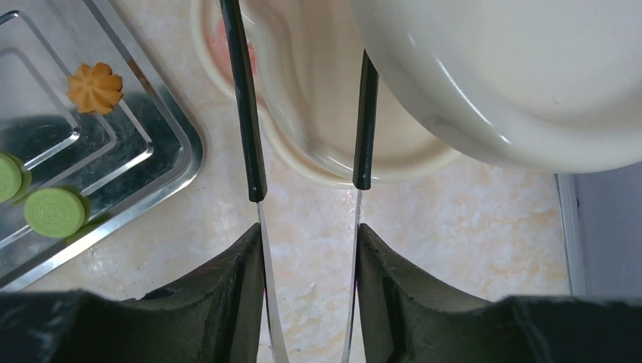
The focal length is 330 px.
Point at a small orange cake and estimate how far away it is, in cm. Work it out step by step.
Pixel: (95, 94)
Edge pixels: (94, 66), (94, 110)
Size in the image = 110 - 66 = 44 px
Actual size ≈ 3.7 cm
Depth = focal length * actual size / size in the image = 330 * 3.7 / 44 = 27.8 cm
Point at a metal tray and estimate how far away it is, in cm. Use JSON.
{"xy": [123, 156], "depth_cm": 29.2}
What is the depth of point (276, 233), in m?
0.319
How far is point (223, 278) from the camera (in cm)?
8.4
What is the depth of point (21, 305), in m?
0.033
